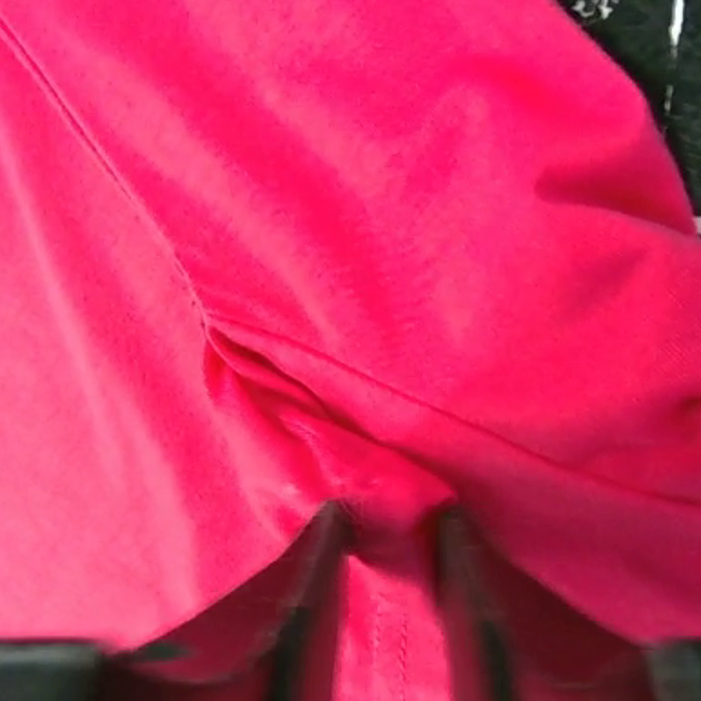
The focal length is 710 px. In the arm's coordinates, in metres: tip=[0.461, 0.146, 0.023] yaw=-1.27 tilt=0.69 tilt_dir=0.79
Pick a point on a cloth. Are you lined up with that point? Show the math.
Cloth: pixel (187, 262)
Spot straight below the gripper: (391, 518)
Error right in the image ≈ -0.049 m
Error up in the image ≈ 0.052 m
Image right, in the arm's axes = (cos(yaw), sin(yaw)) = (cos(-1.27), sin(-1.27)) = (0.296, -0.955)
Image up, in the arm's axes = (-sin(yaw), cos(yaw)) = (0.955, 0.296)
Move = error right × image right + error up × image up = -0.049 × (0.296, -0.955) + 0.052 × (0.955, 0.296) = (0.035, 0.062) m
New position = tip + move = (0.461, 0.146) + (0.035, 0.062) = (0.496, 0.208) m
Distance to move = √(0.035² + 0.062²) = 0.071 m
Lined up (within 0.02 m)? 0.071 ≥ 0.02, so no
